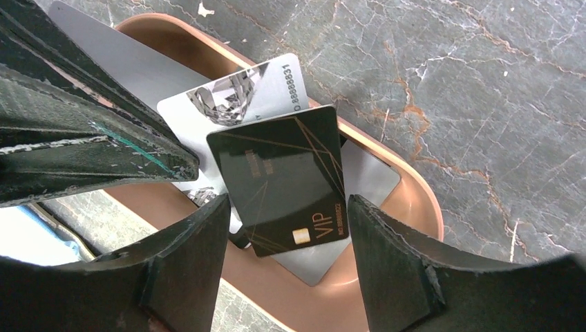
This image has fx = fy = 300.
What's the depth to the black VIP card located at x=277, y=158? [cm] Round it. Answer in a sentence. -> The distance between the lens and the black VIP card located at x=277, y=158 is 12 centimeters.
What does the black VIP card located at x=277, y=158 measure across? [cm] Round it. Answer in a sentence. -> The width of the black VIP card located at x=277, y=158 is 5 centimeters.
